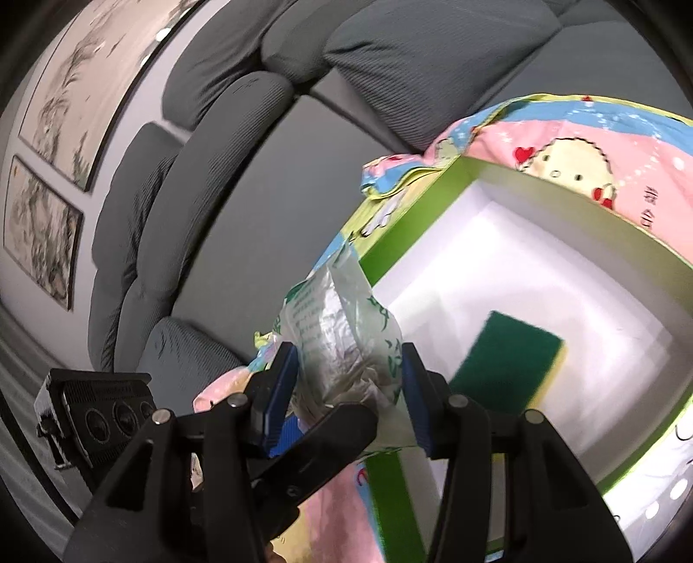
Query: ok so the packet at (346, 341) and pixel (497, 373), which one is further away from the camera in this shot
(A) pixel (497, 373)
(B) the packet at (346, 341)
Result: A
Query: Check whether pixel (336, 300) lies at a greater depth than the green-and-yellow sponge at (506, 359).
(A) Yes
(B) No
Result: B
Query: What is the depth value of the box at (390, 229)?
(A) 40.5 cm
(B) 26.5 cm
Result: B
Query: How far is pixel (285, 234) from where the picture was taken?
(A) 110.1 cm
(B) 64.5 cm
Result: B
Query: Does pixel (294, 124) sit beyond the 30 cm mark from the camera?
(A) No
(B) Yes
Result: B
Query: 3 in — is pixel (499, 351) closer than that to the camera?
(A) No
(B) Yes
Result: A
